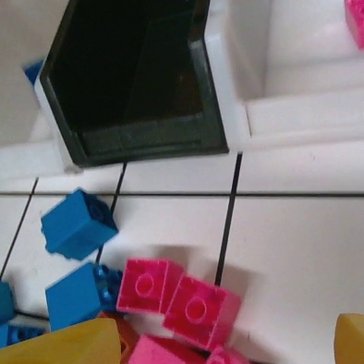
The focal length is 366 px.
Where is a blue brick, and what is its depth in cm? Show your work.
Pixel: (79, 223)
Edge pixels: (47, 250), (105, 204)
Apparent size = √((105 - 47)² + (250 - 204)²) = 74 px
Actual size ≈ 5.3 cm
Distance from the camera = focal length × actual size / apparent size = 366 × 5.3 / 74 = 26.2 cm
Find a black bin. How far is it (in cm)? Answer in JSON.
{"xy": [134, 77], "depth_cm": 31.9}
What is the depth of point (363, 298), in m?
0.188
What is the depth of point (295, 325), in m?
0.196
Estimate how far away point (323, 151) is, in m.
0.229
